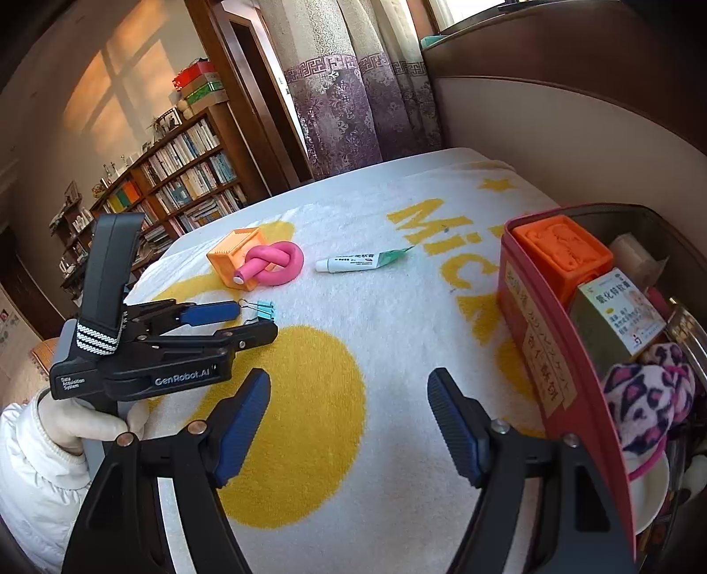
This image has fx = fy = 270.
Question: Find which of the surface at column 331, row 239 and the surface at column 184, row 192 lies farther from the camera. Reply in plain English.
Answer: The surface at column 184, row 192 is further.

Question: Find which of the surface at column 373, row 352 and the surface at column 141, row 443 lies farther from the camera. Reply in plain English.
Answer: The surface at column 373, row 352 is further.

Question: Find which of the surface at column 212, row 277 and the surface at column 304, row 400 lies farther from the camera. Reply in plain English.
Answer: The surface at column 212, row 277 is further.

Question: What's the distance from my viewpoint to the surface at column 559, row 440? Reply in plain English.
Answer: About 6.1 centimetres.

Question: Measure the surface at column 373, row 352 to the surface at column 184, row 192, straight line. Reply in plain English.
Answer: Best guess: 192.0 centimetres.

